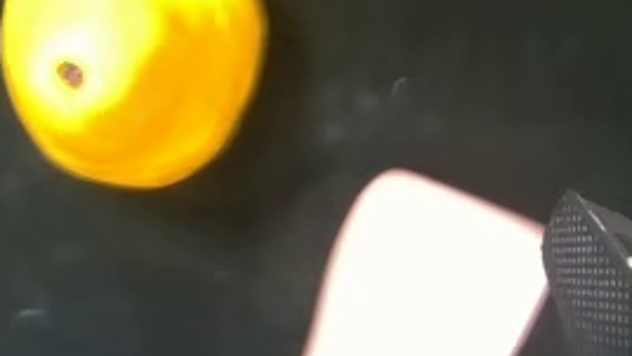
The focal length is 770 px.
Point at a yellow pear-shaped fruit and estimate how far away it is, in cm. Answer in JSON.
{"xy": [133, 27], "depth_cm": 15.4}
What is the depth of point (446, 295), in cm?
19.5
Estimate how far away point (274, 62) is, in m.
0.222
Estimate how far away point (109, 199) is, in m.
0.232
